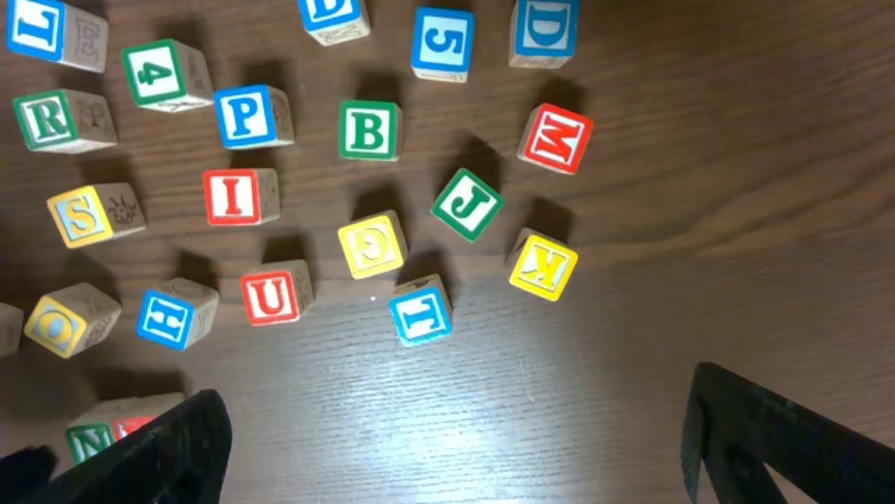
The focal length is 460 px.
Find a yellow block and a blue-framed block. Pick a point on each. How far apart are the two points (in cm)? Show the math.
Yellow block: pixel (548, 259), depth ≈ 25.1 cm
Blue-framed block: pixel (427, 37), depth ≈ 23.2 cm
Difference in the image plane ≈ 13.3 cm
Depth difference = 25.1 - 23.2 = 1.9 cm
Distance = √(difference in the image plane² + depth difference²) = √(13.3² + 1.9²) = 13.4 cm
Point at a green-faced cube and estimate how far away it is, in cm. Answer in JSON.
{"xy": [165, 69], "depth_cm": 23.9}
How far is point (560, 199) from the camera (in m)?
0.276
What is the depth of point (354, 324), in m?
0.294
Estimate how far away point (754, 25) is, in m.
0.255
